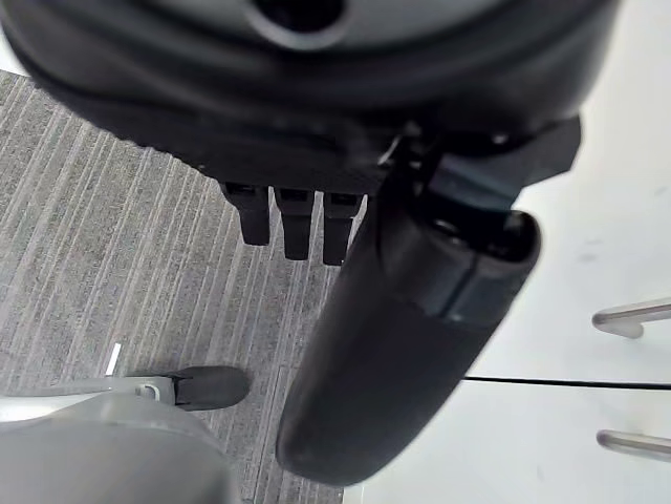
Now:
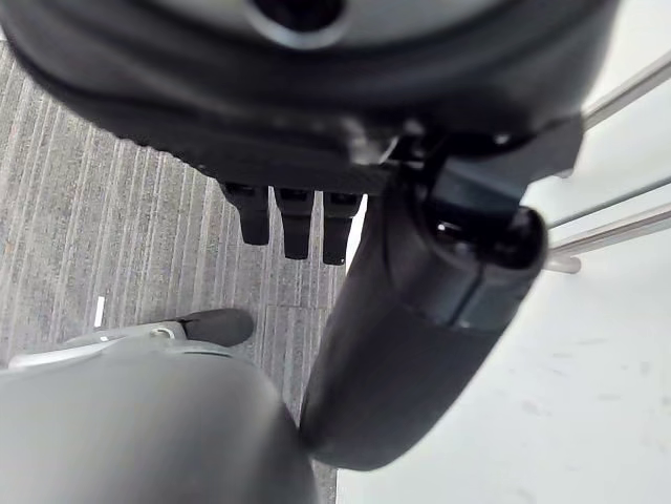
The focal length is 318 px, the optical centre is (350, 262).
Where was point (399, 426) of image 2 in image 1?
on the gripper
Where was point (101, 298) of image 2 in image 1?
[117, 345]
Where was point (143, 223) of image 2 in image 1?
[171, 272]
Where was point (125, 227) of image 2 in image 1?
[153, 275]
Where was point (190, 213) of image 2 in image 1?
[218, 266]
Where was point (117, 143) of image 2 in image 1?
[160, 193]
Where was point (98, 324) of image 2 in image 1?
[109, 372]
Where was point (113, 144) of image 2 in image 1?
[155, 193]
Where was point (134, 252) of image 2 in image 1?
[158, 301]
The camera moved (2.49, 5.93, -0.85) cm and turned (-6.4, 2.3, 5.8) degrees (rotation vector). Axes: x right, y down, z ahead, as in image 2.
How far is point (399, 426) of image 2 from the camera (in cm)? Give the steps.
Same point in image 1: it moves with the camera, so can't triangulate
Estimated depth ≈ 7.0 cm
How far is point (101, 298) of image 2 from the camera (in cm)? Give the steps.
Same point in image 1: (117, 345)
Lens distortion: small
Corrected for the turn = (117, 345) rotated by (6.4, -2.3, -5.8) degrees = (111, 334)
Shift in y = 334 − 298 = 36 px
Pixels from centre = 334 − 262 = 72 px
Depth = (focal length × move down − pixels from centre × move ahead) ÷ shift = (318 × 5.93 − 72 × (-0.85)) ÷ 36 = (1885.74 − (-61.2)) ÷ 36 = 1946.94 ÷ 36 = 54.1 cm
